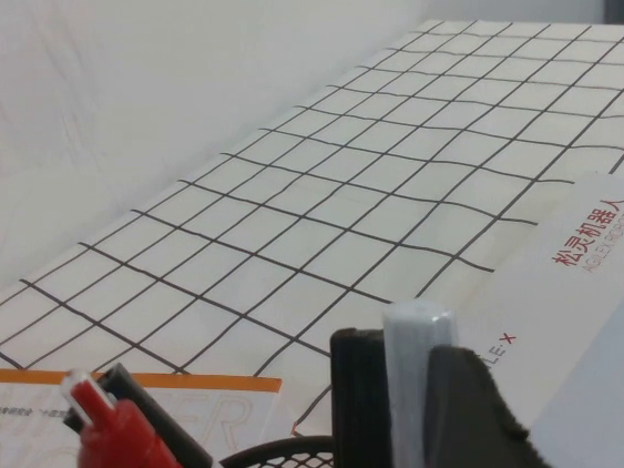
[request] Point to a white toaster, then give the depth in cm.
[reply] The camera can't see the white toaster from here.
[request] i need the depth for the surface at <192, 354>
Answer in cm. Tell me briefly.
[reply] Approximately 34.9 cm.
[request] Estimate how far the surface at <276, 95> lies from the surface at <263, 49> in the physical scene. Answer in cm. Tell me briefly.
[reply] About 4.1 cm, straight-line.
